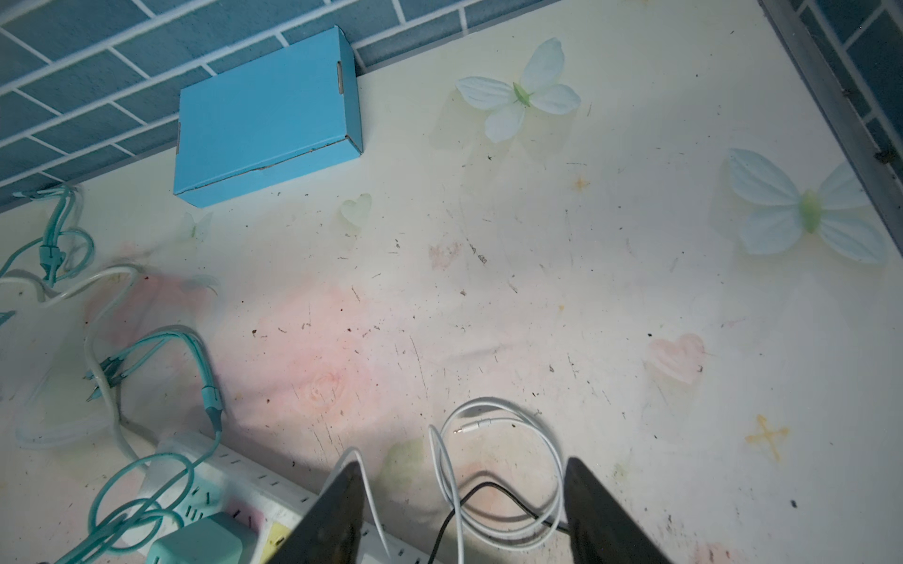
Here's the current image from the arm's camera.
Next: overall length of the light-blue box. About 0.205m
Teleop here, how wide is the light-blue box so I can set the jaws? About 0.135m
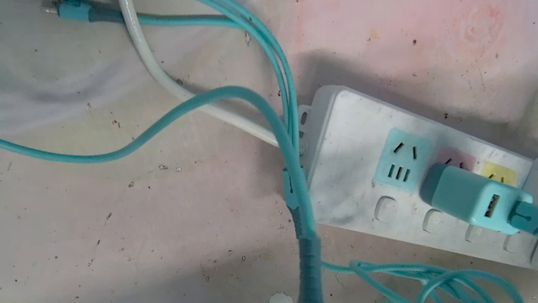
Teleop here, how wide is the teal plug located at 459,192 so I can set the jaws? About 0.025m
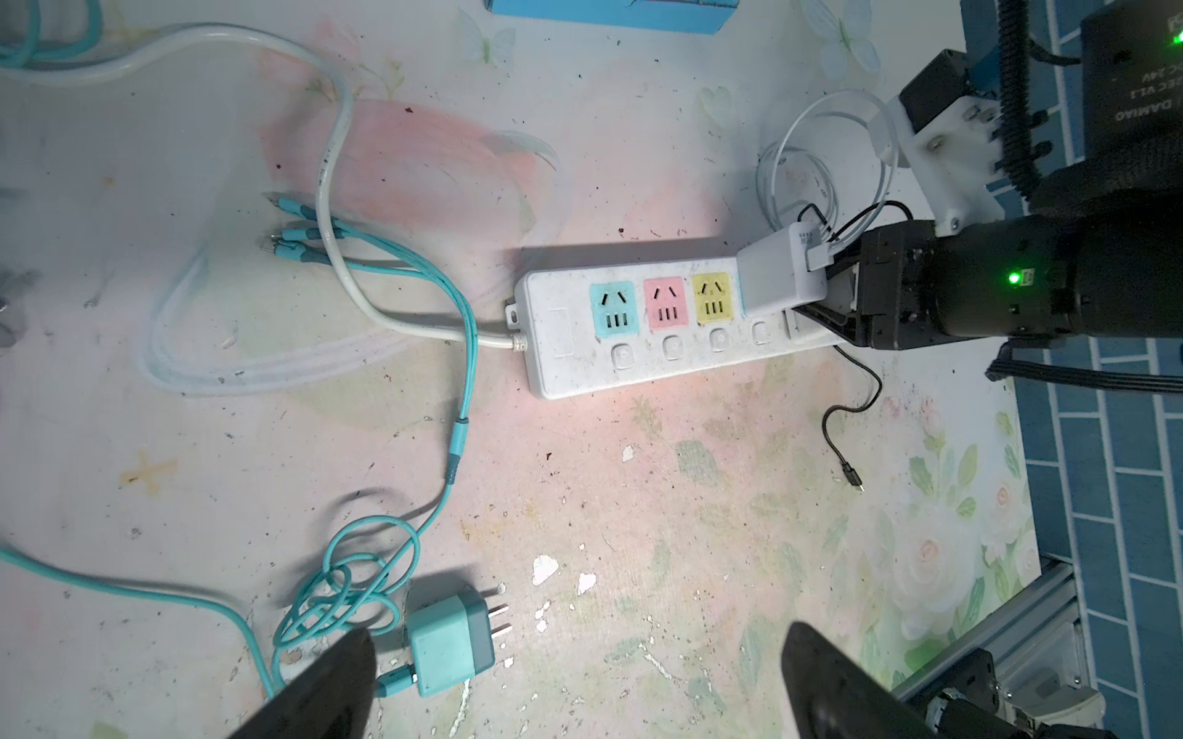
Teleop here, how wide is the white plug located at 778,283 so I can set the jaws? About 0.048m
